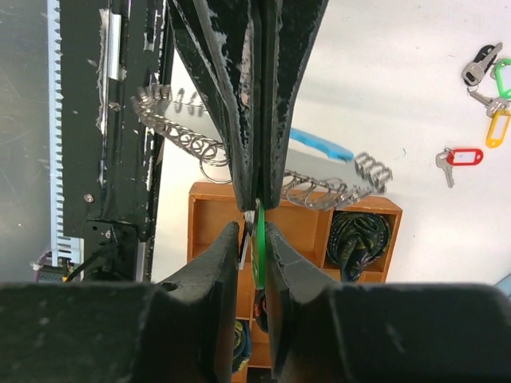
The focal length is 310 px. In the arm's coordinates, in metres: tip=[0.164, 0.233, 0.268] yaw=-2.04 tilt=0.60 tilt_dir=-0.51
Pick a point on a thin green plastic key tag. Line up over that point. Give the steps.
Thin green plastic key tag: pixel (501, 75)
Where the gripper would land: (246, 147)
Error right in the picture ≈ 0.309 m
Error up in the picture ≈ 0.089 m
Picture right, in the arm's axes = (cos(yaw), sin(yaw)) = (cos(-2.04), sin(-2.04)) = (-0.452, -0.892)
Picture up, in the arm's axes = (-sin(yaw), cos(yaw)) = (0.892, -0.452)
Move = error right * picture right + error up * picture up = 0.309 * (-0.452, -0.892) + 0.089 * (0.892, -0.452) = (-0.060, -0.316) m
Goal = tip + move = (0.164, 0.233) + (-0.060, -0.316) = (0.104, -0.083) m
Length of the move = sqrt((-0.060)^2 + (-0.316)^2) = 0.322 m
Lined up before moving (within 0.02 m)? 0.322 >= 0.02, so no
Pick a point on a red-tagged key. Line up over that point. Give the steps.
Red-tagged key: pixel (458, 157)
Where the gripper would land: (246, 147)
Error right in the picture ≈ 0.279 m
Error up in the picture ≈ -0.012 m
Picture right, in the arm's axes = (cos(yaw), sin(yaw)) = (cos(-2.04), sin(-2.04)) = (-0.452, -0.892)
Picture up, in the arm's axes = (-sin(yaw), cos(yaw)) = (0.892, -0.452)
Move = error right * picture right + error up * picture up = 0.279 * (-0.452, -0.892) + (-0.012) * (0.892, -0.452) = (-0.137, -0.243) m
Goal = tip + move = (0.164, 0.233) + (-0.137, -0.243) = (0.027, -0.010) m
Length of the move = sqrt((-0.137)^2 + (-0.243)^2) = 0.279 m
Lined up before moving (within 0.02 m)? 0.279 >= 0.02, so no
